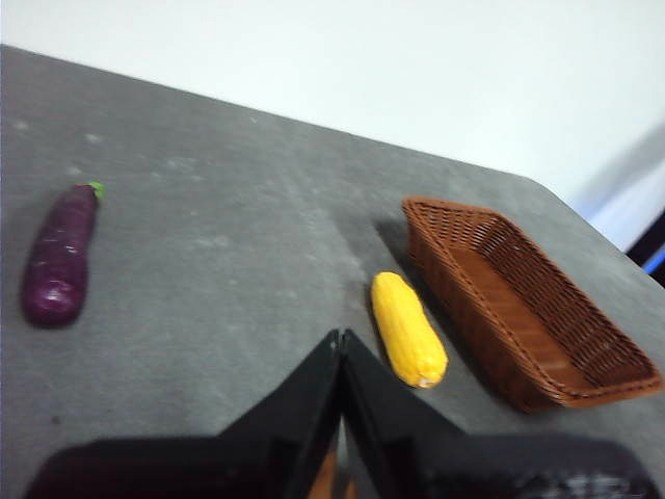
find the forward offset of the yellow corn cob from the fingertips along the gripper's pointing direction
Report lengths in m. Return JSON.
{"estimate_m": 0.214}

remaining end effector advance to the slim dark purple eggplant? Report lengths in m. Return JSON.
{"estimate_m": 0.160}

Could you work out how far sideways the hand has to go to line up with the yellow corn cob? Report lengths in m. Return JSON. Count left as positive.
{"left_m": -0.062}

